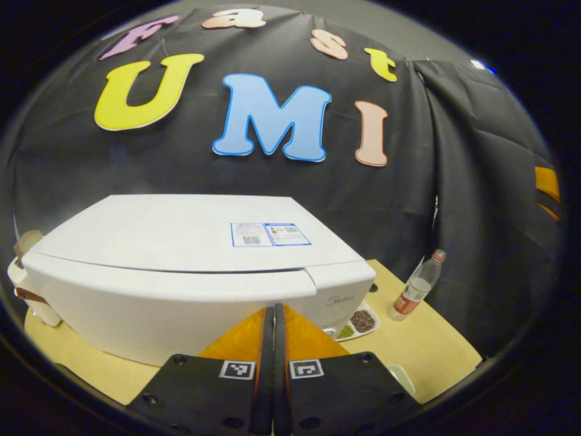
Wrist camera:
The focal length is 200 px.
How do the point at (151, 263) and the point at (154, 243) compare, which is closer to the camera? The point at (151, 263).
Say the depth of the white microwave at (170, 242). Around 17.6 centimetres.
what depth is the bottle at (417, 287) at Around 35.4 centimetres.
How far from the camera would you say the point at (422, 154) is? Around 69.9 centimetres.
